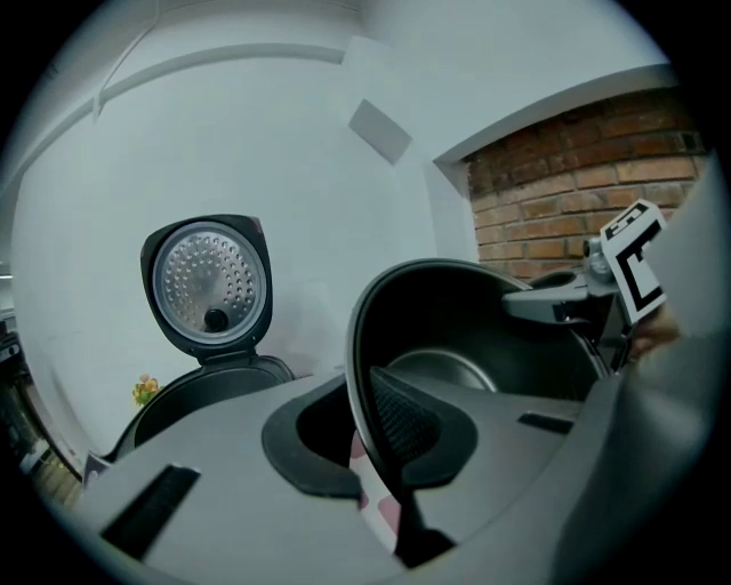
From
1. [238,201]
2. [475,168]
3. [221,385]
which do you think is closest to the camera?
[221,385]

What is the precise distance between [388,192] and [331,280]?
1.274 ft

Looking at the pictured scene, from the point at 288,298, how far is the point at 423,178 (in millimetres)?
561

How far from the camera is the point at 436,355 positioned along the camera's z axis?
0.18m

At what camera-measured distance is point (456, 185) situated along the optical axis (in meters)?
0.52

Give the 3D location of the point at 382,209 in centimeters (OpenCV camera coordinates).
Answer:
(6.9, -28.1, 58.2)

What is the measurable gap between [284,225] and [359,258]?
0.830 feet

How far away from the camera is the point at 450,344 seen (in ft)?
0.60

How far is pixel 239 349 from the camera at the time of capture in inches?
11.24

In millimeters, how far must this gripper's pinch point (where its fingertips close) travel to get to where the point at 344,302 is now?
448

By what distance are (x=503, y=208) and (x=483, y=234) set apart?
0.11 metres

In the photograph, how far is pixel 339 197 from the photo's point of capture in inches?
20.58

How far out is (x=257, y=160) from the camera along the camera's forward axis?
40.8 centimetres

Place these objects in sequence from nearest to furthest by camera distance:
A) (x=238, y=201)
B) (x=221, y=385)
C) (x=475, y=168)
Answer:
(x=221, y=385)
(x=238, y=201)
(x=475, y=168)

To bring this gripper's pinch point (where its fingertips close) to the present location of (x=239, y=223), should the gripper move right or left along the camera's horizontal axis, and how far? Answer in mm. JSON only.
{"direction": "left", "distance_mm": 223}

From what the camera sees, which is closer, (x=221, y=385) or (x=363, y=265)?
(x=221, y=385)

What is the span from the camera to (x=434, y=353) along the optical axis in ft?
0.59

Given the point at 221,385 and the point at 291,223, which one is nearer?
the point at 221,385

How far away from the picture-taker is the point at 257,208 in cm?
42.8

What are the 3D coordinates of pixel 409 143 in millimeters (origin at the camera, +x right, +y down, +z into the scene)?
(157, -487, 468)

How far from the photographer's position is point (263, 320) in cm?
30.1

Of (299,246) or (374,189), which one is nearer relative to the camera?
(299,246)

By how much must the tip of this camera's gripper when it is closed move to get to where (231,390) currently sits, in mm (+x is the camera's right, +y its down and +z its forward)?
(-250, 136, 134)

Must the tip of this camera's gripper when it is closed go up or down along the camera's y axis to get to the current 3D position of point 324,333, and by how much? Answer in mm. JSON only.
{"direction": "down", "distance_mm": 91}

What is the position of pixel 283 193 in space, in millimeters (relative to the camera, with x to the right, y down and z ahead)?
(-237, -284, 454)

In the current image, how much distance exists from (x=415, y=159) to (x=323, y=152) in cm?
30.8

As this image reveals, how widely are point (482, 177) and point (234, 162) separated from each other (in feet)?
2.64
